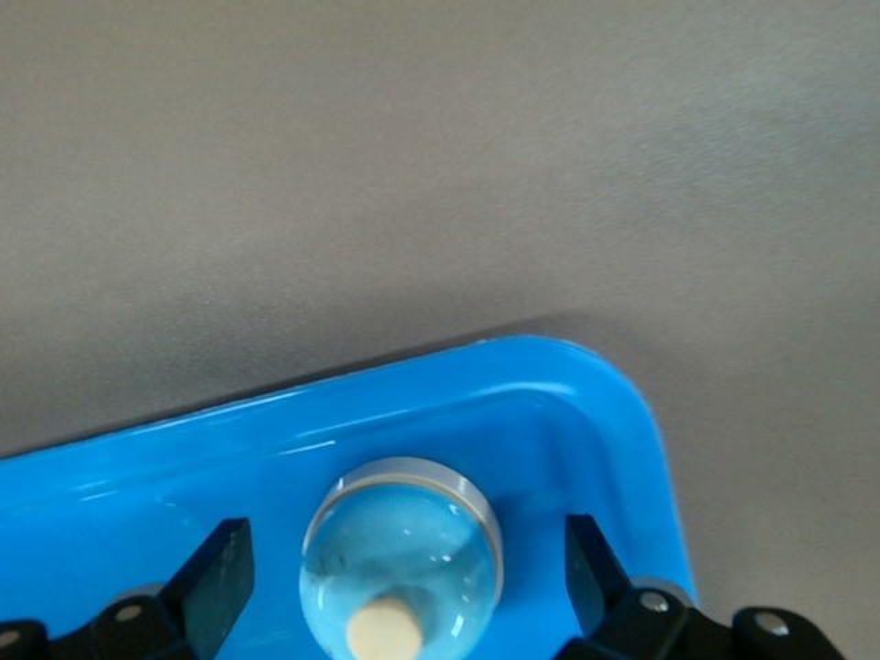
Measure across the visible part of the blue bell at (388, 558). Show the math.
Physical size ≈ 6.0 cm
Opposite edges: (303, 558), (502, 558)
Size in the image = 502 - 303 = 199 px
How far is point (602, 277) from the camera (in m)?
0.16
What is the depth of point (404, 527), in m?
0.15
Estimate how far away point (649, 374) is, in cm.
16.7
